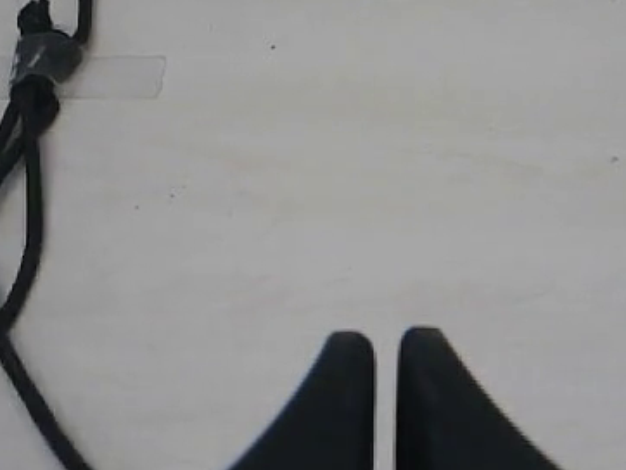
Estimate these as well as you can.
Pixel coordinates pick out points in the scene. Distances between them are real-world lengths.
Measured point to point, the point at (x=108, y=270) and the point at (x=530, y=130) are 20.0 centimetres apart.
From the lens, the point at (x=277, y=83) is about 42.9 centimetres away.
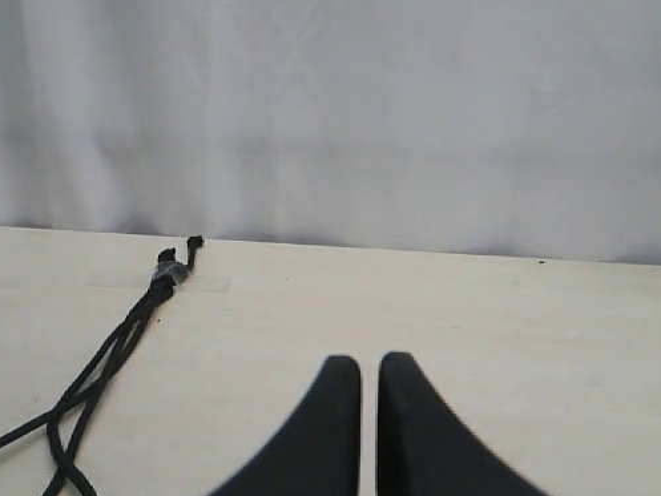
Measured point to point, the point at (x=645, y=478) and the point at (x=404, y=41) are 43.3 centimetres apart.
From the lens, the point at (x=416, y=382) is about 10.3 centimetres away.
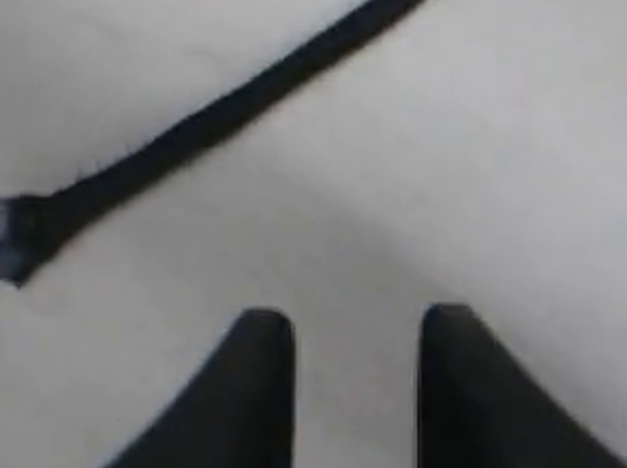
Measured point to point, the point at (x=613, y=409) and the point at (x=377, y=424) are 4.4 centimetres apart.
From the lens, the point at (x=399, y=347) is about 20.2 centimetres away.
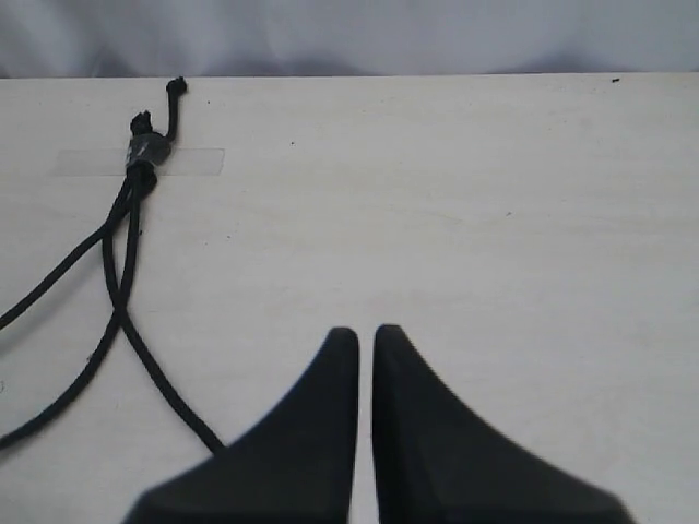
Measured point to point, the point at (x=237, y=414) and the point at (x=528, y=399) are 16.2 centimetres apart.
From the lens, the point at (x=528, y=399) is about 29.8 centimetres away.
